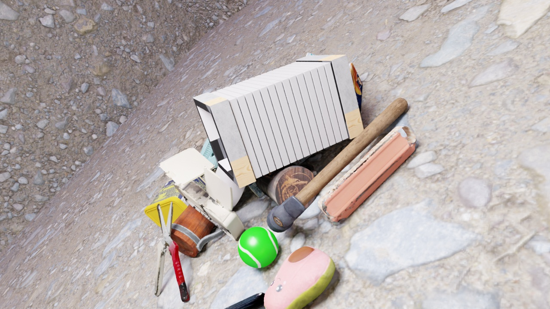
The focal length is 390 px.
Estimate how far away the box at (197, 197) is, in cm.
71.6
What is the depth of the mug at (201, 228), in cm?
81.3
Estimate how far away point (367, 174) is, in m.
0.580
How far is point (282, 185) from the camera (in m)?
0.682
